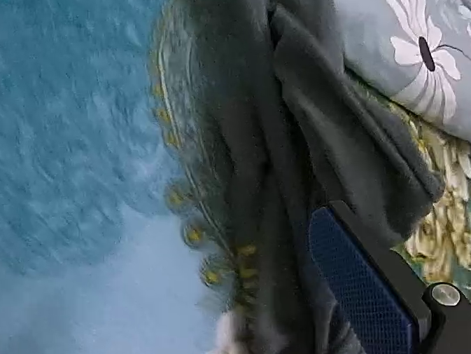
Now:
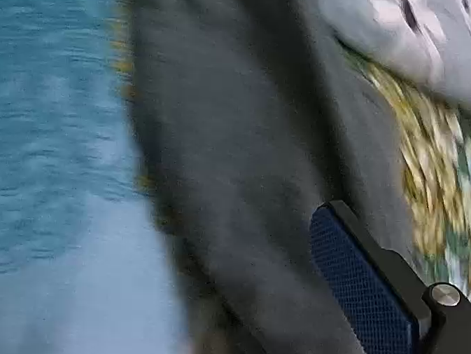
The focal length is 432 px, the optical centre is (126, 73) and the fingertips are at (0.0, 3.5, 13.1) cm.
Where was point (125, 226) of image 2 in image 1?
[157, 239]
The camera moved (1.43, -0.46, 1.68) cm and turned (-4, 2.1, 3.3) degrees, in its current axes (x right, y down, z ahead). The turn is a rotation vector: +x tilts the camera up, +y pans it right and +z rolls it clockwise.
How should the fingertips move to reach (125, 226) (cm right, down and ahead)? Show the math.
Same point in image 1: (157, 239)
Lens distortion: too large to triangulate
Estimated depth ≈ 22.0 cm
Right of the camera ≈ -0.1 cm
Down from the camera ≈ 8.1 cm
From the fingertips = (right, down, depth) − fingertips = (-0.1, 8.1, 22.0) − (0.0, 3.5, 13.1) = (-0.1, 4.6, 8.9) cm
Is that point where the fingertips would close? no
